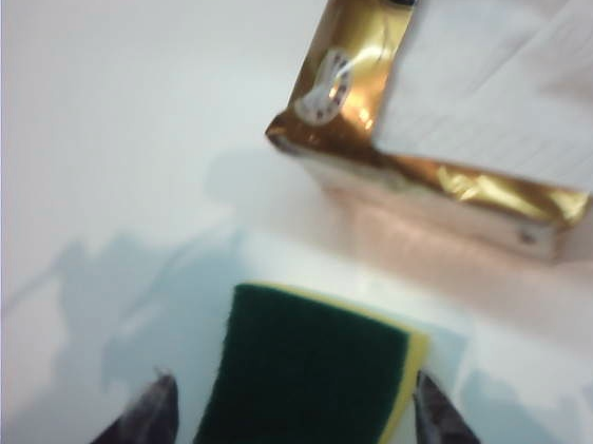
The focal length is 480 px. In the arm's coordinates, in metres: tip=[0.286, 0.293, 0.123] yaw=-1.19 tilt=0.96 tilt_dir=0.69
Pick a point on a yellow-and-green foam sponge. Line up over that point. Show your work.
Yellow-and-green foam sponge: at (311, 370)
Going straight down, the gripper lands at: (394, 372)
Offset right in the picture ≈ -0.028 m
Offset up in the picture ≈ 0.000 m
Picture right, in the arm's axes = (cos(yaw), sin(yaw)) = (cos(-1.19), sin(-1.19)) = (0.372, -0.928)
Picture up, in the arm's axes = (-sin(yaw), cos(yaw)) = (0.928, 0.372)
Move = offset right × picture right + offset up × picture up = -0.028 × (0.372, -0.928) + 0.000 × (0.928, 0.372) = (-0.010, 0.026) m
Goal = tip + move = (0.286, 0.293) + (-0.010, 0.026) = (0.276, 0.319) m
Distance to move = √((-0.010)² + 0.026²) = 0.028 m
Lined up already (within 0.02 m)? 0.028 ≥ 0.02, so no
